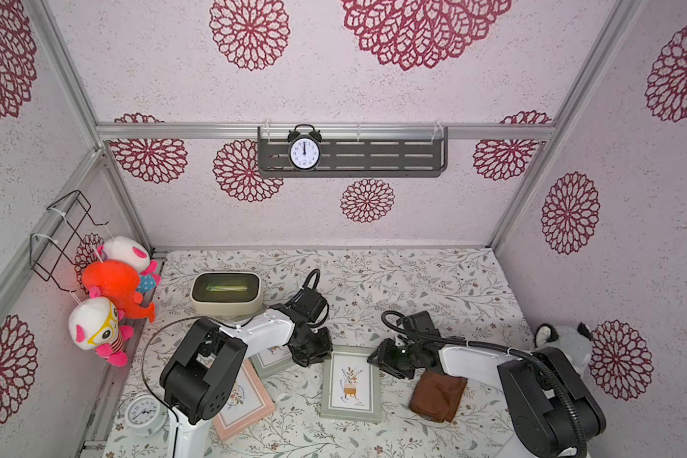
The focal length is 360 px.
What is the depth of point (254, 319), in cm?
65.8
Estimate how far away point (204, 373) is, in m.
0.547
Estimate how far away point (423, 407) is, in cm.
87.7
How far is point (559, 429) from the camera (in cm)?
47.0
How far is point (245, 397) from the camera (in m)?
0.901
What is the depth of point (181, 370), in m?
0.540
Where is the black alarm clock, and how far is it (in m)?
(304, 150), 0.913 m
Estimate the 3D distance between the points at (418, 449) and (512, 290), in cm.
59.3
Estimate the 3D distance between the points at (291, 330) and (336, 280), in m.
0.476
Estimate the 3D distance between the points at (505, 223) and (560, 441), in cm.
88.0
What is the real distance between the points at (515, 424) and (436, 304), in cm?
60.5
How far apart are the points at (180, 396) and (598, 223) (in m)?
0.968
